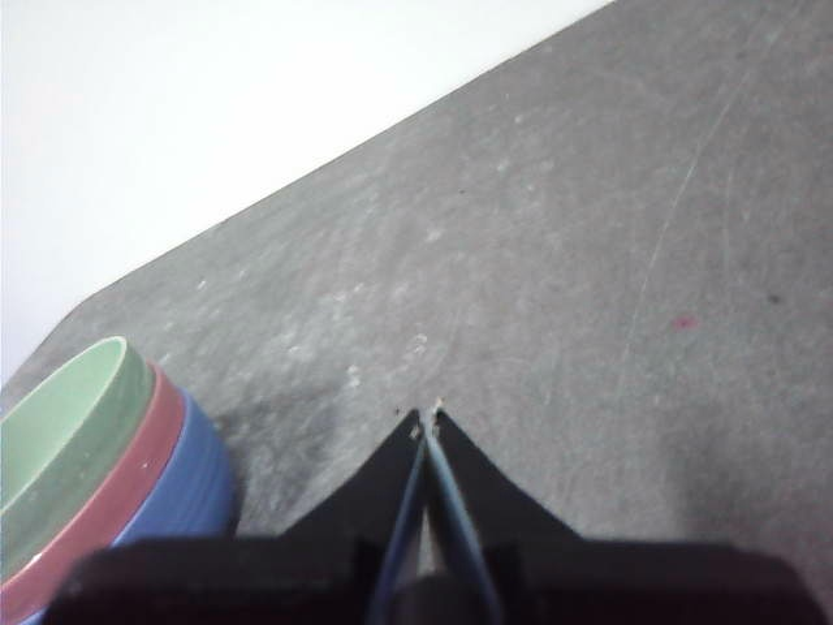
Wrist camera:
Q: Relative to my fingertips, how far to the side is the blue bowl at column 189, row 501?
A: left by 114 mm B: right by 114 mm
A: A
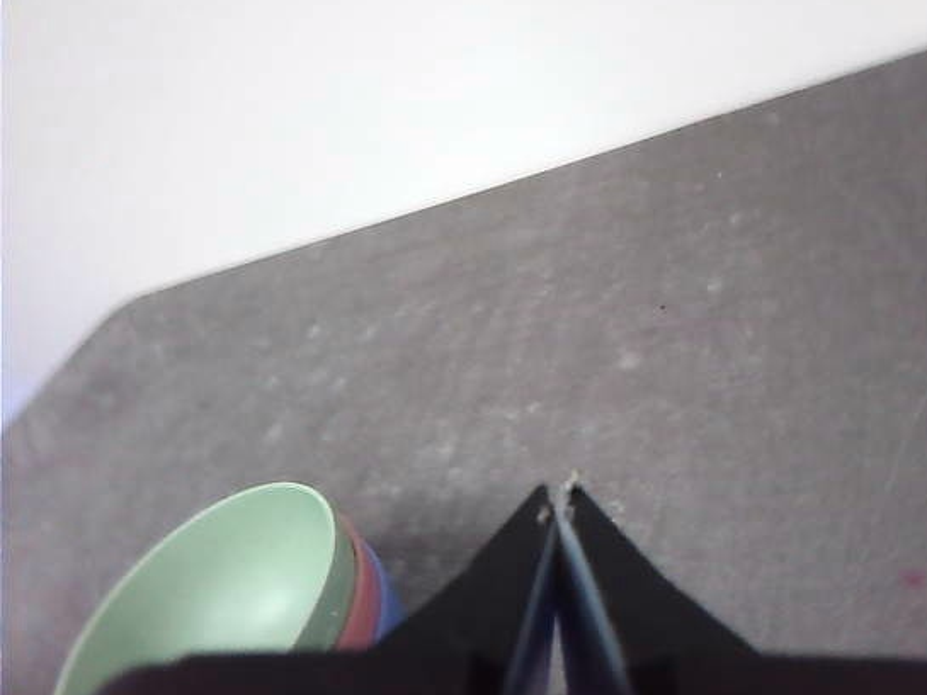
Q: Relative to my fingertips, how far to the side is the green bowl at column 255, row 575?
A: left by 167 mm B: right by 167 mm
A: A
